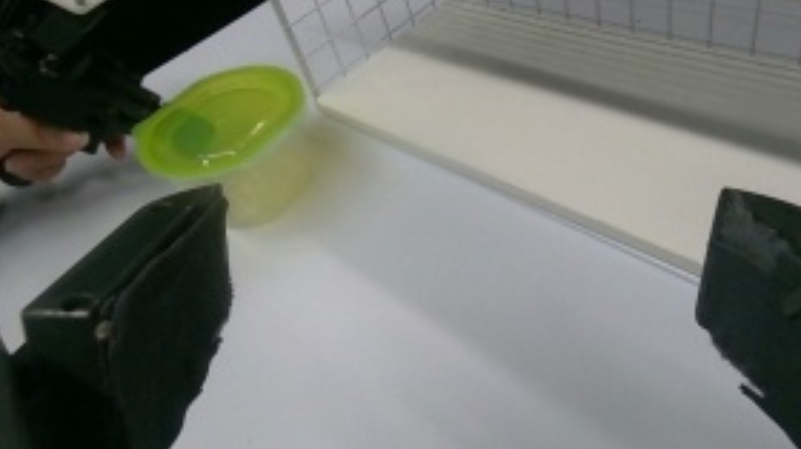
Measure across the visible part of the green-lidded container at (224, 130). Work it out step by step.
Physical size ≈ 10.8 cm
Edge pixels: (144, 167), (298, 80)
Size in pixels = √((298 - 144)² + (167 - 80)²) = 177 px
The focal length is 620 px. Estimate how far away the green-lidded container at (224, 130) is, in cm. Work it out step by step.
Depth = focal length · physical size / size in pixels = 620 · 10.8 / 177 = 37.8 cm
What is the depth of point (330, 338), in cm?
31.0
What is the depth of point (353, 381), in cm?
28.9
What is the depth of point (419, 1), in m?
0.55
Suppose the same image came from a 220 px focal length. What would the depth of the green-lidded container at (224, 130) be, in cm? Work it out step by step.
Depth = focal length · physical size / size in pixels = 220 · 10.8 / 177 = 13.4 cm
